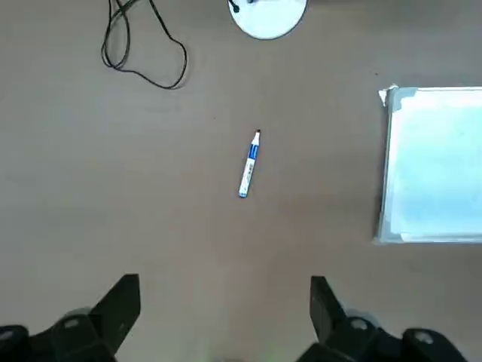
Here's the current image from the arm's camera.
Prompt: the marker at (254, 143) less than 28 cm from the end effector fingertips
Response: no

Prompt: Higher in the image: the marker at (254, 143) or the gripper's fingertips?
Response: the marker at (254, 143)

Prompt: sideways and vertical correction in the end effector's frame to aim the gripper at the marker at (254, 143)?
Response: right by 2.5 cm / up by 7.8 cm

